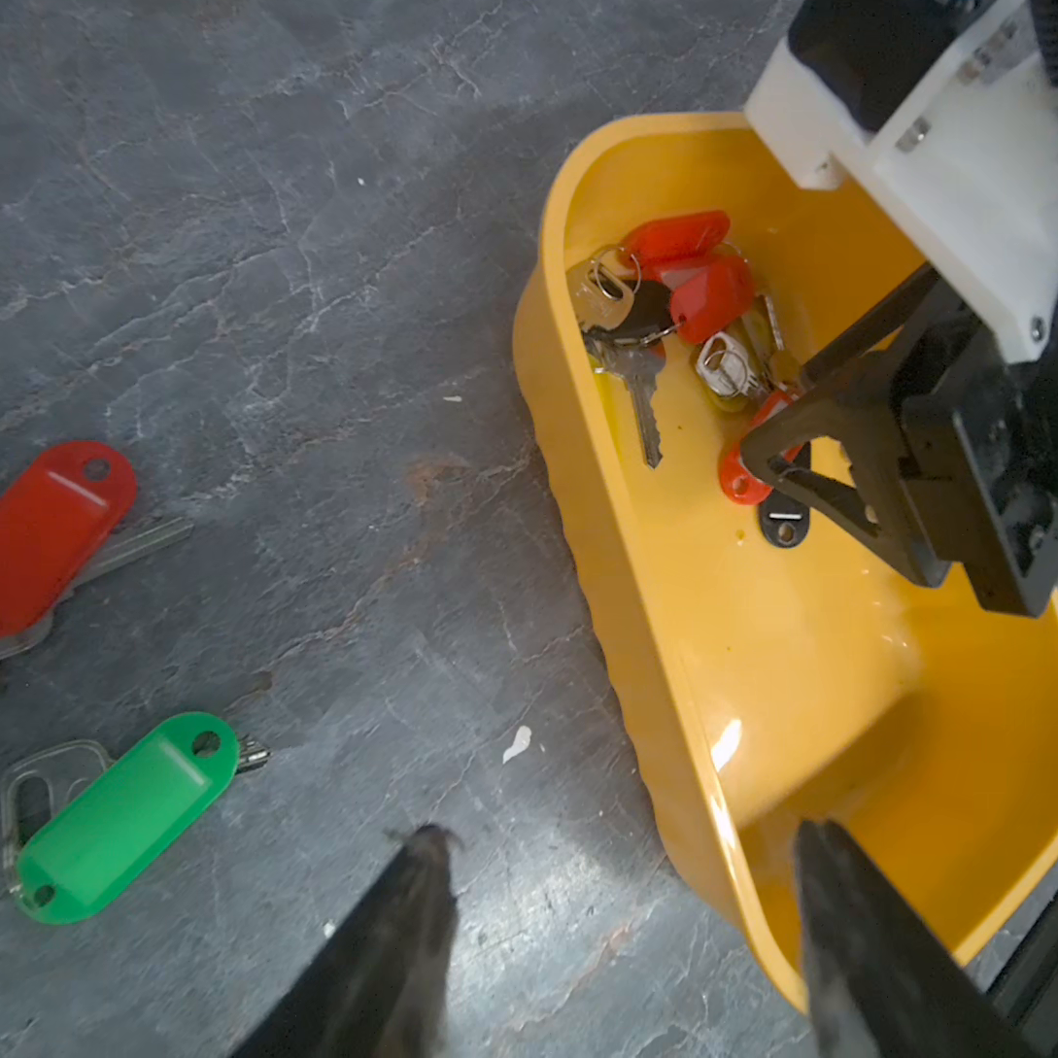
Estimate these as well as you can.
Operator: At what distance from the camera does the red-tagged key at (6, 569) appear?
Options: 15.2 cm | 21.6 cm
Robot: 15.2 cm
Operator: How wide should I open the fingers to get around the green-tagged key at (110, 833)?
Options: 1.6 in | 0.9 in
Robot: 0.9 in
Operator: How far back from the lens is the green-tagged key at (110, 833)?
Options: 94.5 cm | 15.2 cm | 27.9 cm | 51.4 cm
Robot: 15.2 cm
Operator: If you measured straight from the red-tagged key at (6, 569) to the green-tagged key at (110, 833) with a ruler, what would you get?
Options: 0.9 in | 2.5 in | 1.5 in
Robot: 2.5 in
